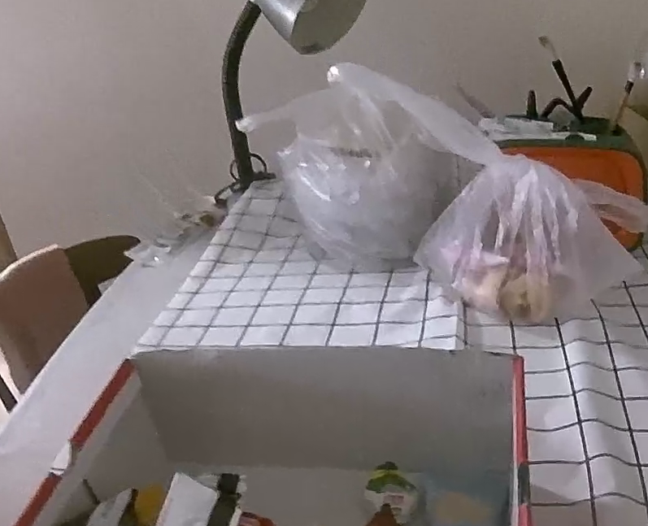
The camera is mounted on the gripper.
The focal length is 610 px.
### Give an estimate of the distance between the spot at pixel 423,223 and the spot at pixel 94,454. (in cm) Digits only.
45.3

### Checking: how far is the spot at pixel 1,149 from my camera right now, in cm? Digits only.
114.4

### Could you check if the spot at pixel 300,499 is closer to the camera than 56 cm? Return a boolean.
true

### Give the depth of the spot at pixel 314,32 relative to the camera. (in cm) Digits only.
73.6

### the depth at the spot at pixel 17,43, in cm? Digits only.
102.8

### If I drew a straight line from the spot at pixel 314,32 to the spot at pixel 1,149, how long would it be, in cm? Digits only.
77.7

